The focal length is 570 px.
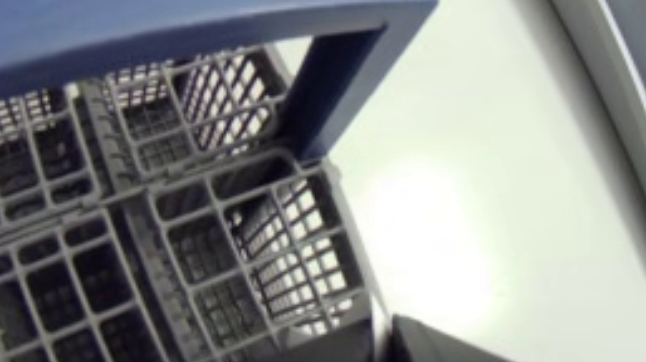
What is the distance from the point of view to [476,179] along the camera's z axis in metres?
0.34

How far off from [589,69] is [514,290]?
0.20m

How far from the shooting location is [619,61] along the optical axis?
1.187ft

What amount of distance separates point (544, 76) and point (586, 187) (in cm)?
8.7

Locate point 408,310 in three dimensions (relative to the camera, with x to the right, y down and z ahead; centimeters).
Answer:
(4.5, 7.0, 29.9)

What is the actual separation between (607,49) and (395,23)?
0.34m

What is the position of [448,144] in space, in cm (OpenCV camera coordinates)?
(7.6, -2.2, 34.1)

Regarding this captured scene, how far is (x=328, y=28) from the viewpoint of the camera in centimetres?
8.8

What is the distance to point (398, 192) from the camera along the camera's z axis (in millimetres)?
319

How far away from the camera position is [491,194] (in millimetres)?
340

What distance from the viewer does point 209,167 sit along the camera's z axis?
0.518 feet

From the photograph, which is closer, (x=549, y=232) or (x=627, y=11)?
(x=549, y=232)

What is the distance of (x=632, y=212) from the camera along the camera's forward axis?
0.38 metres

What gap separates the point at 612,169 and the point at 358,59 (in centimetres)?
34.2

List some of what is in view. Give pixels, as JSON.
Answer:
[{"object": "basket grid", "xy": [61, 280]}]

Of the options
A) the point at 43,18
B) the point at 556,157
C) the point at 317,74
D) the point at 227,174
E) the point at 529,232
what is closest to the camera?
the point at 43,18

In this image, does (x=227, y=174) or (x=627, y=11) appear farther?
(x=627, y=11)

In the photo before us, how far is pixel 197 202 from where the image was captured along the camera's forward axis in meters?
0.17
